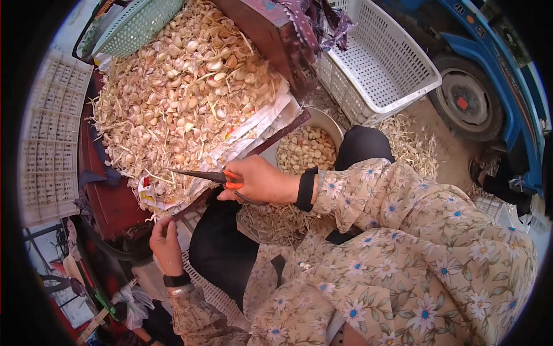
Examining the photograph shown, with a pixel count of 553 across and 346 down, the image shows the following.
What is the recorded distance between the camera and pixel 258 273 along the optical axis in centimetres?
37.7

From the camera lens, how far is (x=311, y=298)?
17.8 cm

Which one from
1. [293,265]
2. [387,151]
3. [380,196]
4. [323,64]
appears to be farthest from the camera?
[323,64]

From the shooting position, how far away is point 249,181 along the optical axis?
26.0 cm

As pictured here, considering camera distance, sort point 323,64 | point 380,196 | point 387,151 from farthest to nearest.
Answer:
point 323,64 → point 387,151 → point 380,196

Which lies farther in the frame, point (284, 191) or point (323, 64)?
point (323, 64)

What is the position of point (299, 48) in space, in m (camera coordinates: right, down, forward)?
(0.015, -0.162, 0.182)

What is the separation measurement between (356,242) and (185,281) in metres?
0.33

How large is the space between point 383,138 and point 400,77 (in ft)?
2.02

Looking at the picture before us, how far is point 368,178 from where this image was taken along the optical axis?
227mm

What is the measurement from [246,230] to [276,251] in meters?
0.40

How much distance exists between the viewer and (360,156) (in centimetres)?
28.4

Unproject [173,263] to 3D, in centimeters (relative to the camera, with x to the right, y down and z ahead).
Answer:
(-21.7, 16.6, 25.6)

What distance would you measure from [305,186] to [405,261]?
0.578ft

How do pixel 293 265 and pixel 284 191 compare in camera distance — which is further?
pixel 293 265

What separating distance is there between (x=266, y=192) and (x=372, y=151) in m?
0.19

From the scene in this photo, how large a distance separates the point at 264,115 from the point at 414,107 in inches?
32.24

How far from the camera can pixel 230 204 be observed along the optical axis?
59.4cm

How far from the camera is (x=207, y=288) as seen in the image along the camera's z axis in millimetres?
313

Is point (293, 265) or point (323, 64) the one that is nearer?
point (293, 265)

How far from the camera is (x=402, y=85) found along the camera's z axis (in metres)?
0.63

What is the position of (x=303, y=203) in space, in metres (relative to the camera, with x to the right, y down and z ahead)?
(0.025, 0.042, 0.271)

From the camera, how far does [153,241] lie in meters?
0.25
